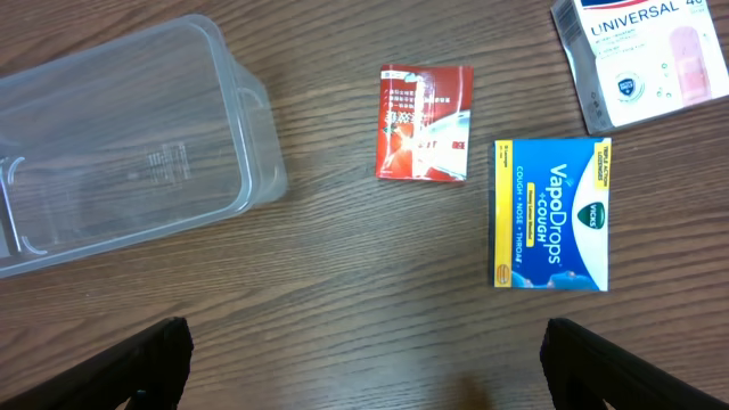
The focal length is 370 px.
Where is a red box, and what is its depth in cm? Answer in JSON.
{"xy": [426, 92], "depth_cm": 28.2}
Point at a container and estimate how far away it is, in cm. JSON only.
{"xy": [140, 152], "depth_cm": 35.4}
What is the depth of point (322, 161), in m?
0.327
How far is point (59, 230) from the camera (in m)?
0.371
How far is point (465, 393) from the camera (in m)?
0.313
